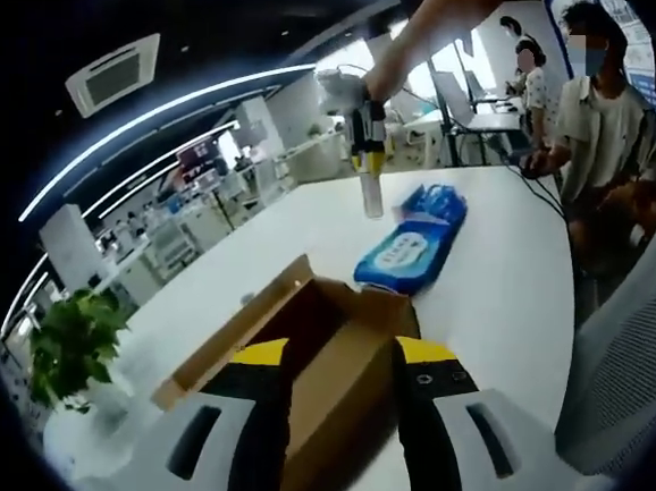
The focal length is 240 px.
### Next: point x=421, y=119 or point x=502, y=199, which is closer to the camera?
Point x=502, y=199.

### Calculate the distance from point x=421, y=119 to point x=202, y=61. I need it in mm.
About 3199 millimeters.

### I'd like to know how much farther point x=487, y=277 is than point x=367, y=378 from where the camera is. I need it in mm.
About 116 millimeters.

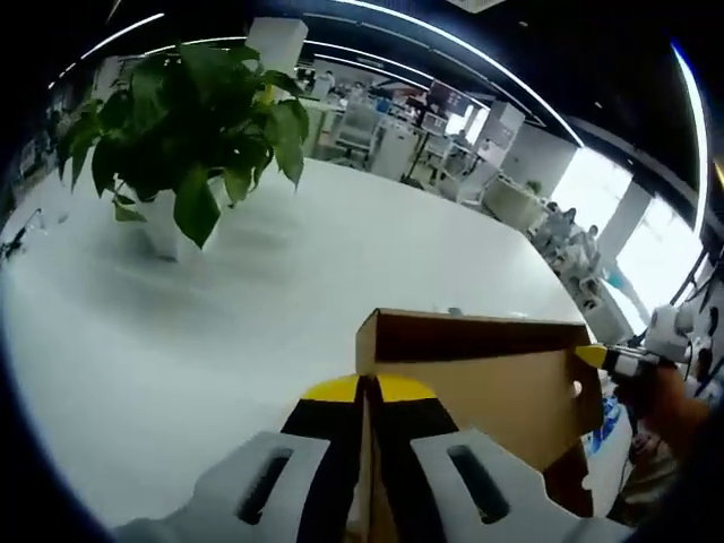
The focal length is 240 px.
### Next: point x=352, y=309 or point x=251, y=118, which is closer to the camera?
Point x=251, y=118.

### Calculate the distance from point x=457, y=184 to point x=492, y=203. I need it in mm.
About 2168 millimeters.

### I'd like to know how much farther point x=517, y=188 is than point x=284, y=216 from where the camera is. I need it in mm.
About 2812 millimeters.

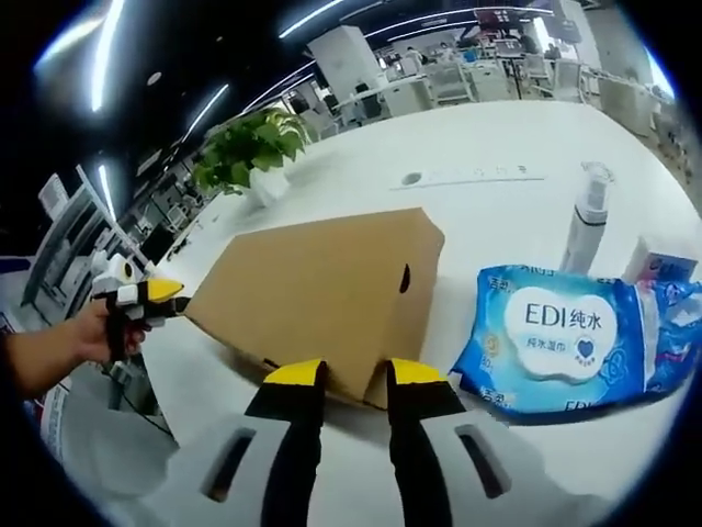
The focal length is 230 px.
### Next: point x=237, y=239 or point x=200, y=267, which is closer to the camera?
Point x=237, y=239.

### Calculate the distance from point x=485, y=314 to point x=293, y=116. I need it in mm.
About 733 millimeters.

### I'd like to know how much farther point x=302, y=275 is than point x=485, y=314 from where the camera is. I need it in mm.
About 31 millimeters.

